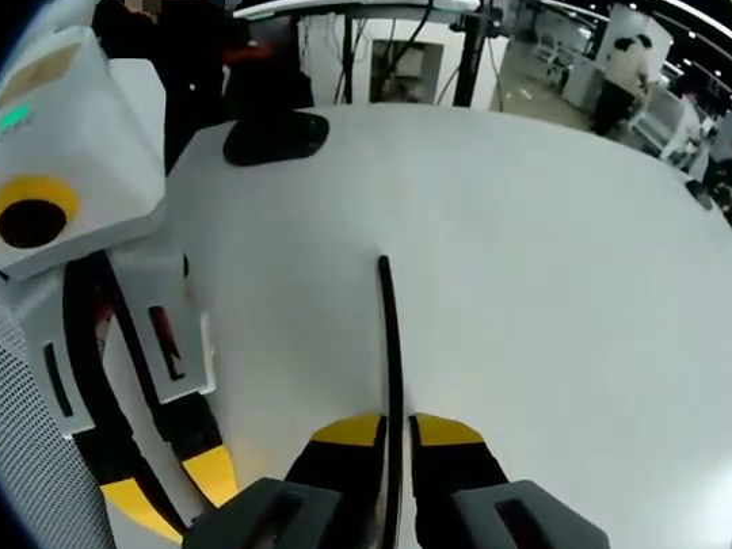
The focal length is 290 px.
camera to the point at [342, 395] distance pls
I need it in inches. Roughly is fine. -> 5 in
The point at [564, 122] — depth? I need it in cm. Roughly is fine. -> 201 cm
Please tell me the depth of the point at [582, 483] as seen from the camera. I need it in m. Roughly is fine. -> 0.09 m
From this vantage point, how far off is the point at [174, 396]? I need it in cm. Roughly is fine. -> 8 cm
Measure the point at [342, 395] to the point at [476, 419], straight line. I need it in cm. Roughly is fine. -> 7 cm
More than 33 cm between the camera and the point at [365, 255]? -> nope
